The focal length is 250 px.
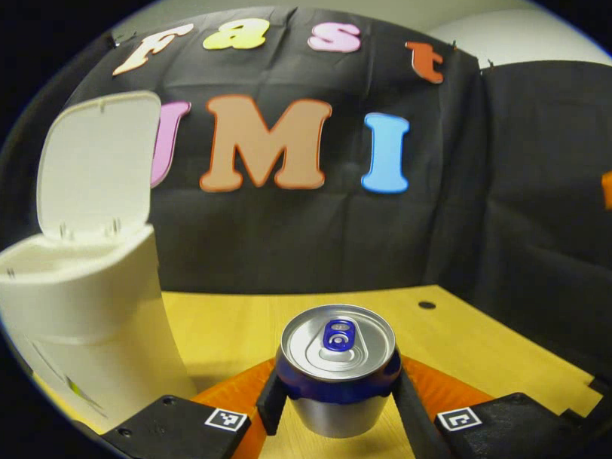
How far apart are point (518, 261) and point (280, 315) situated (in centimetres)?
84.2

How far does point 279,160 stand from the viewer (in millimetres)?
612

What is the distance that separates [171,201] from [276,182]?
0.297 m

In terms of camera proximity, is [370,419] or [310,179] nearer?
[370,419]

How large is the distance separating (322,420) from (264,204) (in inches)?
23.31

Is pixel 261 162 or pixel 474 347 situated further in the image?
pixel 261 162

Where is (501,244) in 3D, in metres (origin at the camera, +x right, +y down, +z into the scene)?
(0.684, 0.048, 0.632)

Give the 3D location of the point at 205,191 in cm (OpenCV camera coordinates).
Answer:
(-27.0, -11.5, 58.9)

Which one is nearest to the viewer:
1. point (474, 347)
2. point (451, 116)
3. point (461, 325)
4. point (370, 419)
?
point (370, 419)

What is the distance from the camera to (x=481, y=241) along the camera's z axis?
67.7 cm

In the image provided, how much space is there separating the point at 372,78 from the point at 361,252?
2.112 ft

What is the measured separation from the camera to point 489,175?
0.619m

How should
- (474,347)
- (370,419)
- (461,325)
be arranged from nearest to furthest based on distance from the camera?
1. (370,419)
2. (474,347)
3. (461,325)

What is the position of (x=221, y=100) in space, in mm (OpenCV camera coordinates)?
(-244, -397, 532)

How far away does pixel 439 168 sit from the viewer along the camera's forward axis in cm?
64.4

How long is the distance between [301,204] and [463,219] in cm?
53.6

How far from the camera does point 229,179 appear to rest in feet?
1.951

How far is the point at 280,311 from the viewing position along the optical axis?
1.890ft

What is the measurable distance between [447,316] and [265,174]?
2.138ft

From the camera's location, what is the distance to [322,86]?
57.6cm

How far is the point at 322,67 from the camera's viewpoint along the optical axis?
56.6cm

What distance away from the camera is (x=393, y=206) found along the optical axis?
0.707m
